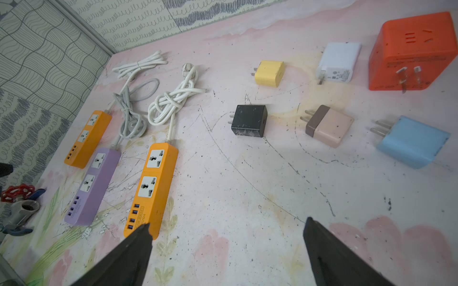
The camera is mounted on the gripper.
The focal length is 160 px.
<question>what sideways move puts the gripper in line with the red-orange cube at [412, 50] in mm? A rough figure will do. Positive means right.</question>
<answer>211</answer>
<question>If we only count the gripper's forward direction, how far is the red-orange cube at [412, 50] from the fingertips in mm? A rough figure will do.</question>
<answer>145</answer>
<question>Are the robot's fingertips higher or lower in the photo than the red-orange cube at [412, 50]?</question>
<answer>lower</answer>
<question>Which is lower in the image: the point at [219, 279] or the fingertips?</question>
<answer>the point at [219, 279]</answer>
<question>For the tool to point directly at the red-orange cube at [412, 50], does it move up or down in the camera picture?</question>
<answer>up</answer>
